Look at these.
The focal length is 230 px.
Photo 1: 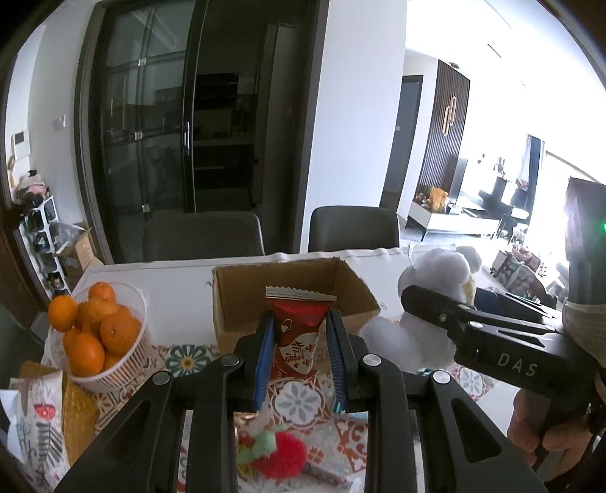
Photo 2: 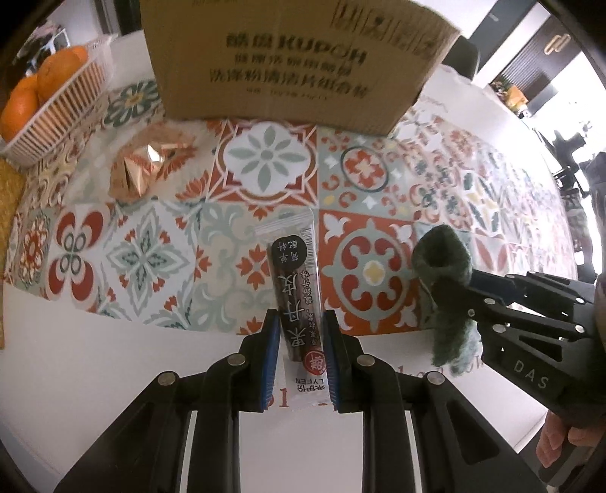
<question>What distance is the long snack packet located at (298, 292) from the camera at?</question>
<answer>11.4 cm.</answer>
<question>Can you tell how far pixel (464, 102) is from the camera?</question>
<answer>30.4 cm.</answer>
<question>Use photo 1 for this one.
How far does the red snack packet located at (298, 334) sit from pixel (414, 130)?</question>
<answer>320.2 cm.</answer>
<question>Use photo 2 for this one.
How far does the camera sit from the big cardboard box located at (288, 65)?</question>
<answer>13.3 cm.</answer>
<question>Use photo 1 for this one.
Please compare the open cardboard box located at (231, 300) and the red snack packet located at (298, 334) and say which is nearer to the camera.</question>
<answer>The red snack packet.</answer>
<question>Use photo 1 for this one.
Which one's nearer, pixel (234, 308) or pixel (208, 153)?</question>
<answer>Pixel (234, 308).</answer>
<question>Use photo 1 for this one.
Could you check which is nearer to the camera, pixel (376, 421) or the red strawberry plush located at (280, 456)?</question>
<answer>Pixel (376, 421).</answer>
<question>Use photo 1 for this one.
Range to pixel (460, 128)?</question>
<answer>216.4 cm.</answer>
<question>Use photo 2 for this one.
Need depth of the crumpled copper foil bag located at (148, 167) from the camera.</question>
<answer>14.5 cm.</answer>
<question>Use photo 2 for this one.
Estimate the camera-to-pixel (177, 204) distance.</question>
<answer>16.7 cm.</answer>
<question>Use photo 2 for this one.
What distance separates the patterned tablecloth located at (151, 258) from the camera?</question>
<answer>15.5 cm.</answer>
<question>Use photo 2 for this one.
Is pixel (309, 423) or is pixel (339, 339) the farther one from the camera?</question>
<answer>Pixel (309, 423).</answer>
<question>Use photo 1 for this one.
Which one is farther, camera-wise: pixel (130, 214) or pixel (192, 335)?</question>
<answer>Pixel (130, 214).</answer>
